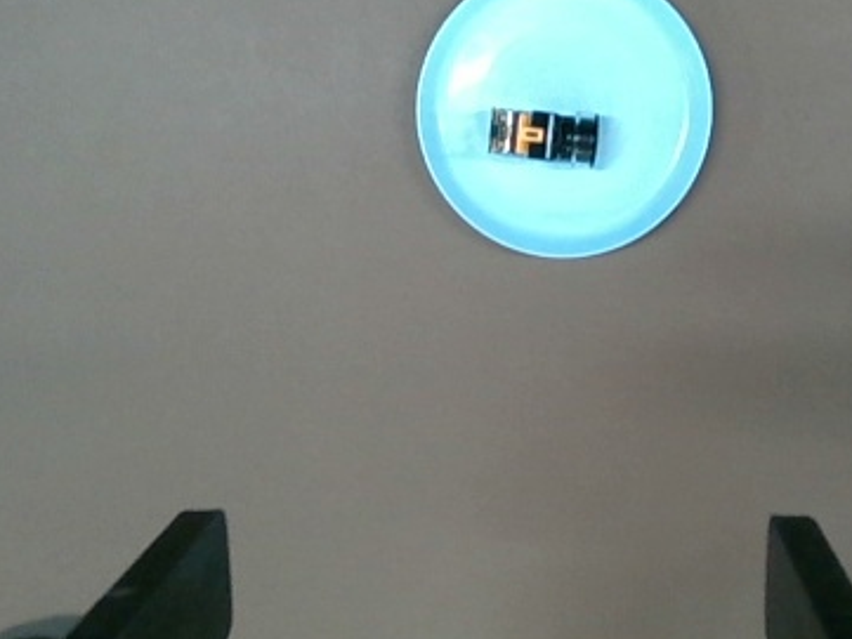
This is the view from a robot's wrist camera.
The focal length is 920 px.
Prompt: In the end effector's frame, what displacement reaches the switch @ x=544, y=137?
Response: 0.003 m to the right, then 0.077 m up, then 0.405 m forward

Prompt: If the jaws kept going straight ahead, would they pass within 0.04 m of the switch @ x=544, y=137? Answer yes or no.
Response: no

